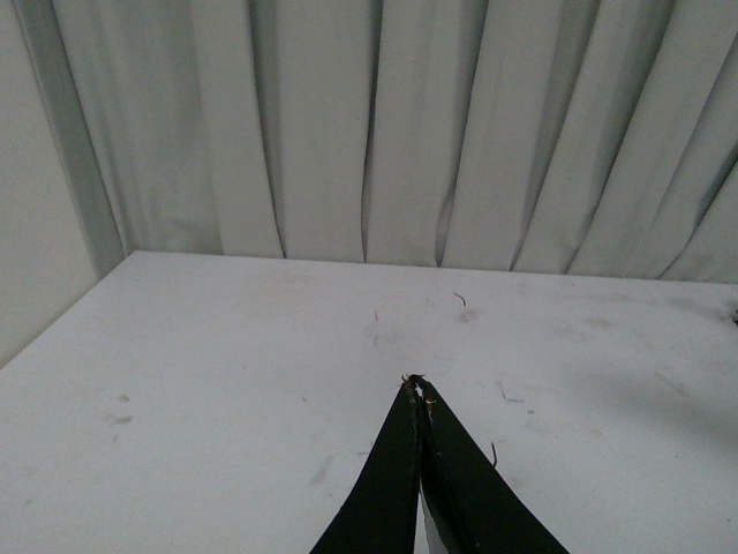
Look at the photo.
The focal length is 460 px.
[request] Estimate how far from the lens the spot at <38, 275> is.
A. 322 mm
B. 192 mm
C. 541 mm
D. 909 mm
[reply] C
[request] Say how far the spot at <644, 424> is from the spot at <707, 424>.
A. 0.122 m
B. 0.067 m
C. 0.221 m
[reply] B
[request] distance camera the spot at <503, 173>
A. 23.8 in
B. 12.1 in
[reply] A
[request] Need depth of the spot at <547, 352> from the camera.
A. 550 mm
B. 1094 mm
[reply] A
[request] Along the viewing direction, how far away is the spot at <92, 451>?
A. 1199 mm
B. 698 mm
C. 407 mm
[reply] C
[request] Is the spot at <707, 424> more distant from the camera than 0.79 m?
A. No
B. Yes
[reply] A
